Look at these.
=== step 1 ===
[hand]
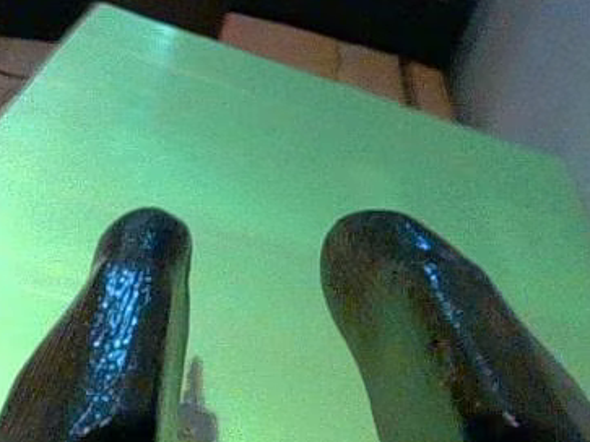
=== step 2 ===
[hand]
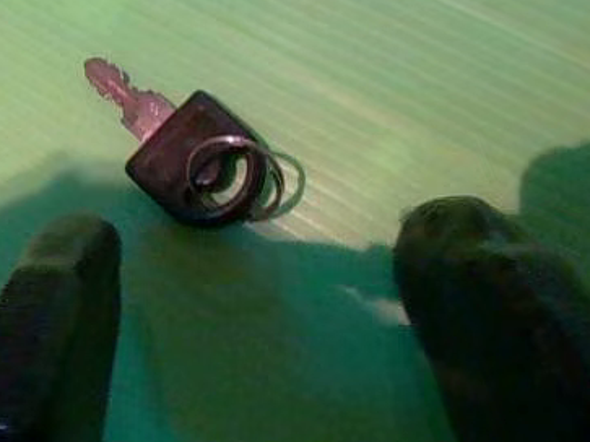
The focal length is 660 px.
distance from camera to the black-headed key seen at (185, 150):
11.0 centimeters.
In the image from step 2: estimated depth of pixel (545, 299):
7.4 centimeters.
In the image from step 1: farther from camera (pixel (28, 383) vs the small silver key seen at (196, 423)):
The small silver key seen at (196, 423).
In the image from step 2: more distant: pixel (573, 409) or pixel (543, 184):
Pixel (543, 184).
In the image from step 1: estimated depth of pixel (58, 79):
44.1 centimeters.
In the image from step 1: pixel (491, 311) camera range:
7.4 centimeters.
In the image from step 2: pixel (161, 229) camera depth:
11.6 centimeters.
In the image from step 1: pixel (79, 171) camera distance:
37.6 centimeters.
